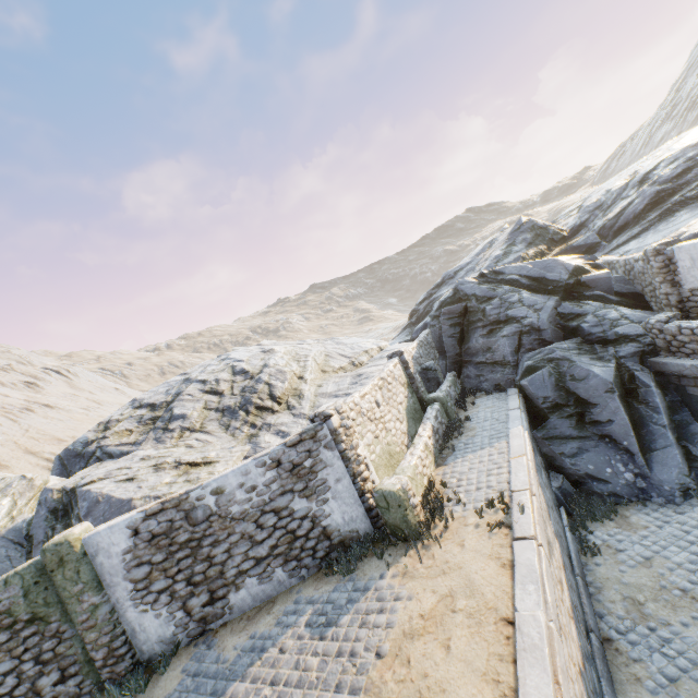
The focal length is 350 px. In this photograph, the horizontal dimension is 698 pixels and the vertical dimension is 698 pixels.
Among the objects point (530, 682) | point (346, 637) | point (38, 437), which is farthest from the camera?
point (38, 437)

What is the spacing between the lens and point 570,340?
12258 mm

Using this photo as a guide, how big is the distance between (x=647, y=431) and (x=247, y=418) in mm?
13589

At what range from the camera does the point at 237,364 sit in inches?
727

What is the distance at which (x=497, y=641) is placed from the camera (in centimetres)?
471

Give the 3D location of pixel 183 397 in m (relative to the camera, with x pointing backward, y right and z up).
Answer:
(-16.23, -7.69, -2.26)

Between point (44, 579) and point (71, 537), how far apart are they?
101 cm

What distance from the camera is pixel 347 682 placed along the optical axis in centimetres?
509

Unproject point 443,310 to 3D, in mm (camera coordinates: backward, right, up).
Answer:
(-16297, 4405, 1808)

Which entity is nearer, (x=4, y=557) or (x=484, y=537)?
(x=484, y=537)

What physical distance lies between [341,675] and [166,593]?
4347 millimetres

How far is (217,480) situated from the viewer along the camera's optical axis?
7613 mm

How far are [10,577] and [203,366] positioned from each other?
14727 mm

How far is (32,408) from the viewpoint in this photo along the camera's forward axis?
4044 centimetres

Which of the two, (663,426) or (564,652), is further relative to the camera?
(663,426)

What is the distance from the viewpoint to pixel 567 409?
37.9 ft

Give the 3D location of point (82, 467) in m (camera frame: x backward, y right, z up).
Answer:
(-14.16, -10.82, -4.80)

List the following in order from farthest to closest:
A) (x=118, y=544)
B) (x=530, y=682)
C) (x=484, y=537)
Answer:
(x=118, y=544)
(x=484, y=537)
(x=530, y=682)

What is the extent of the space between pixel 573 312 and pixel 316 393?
10.7 meters

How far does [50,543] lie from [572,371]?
1441 cm

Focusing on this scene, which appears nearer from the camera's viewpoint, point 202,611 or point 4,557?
point 202,611

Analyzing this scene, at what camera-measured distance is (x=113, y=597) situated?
23.7 feet

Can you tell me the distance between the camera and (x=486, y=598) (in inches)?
213
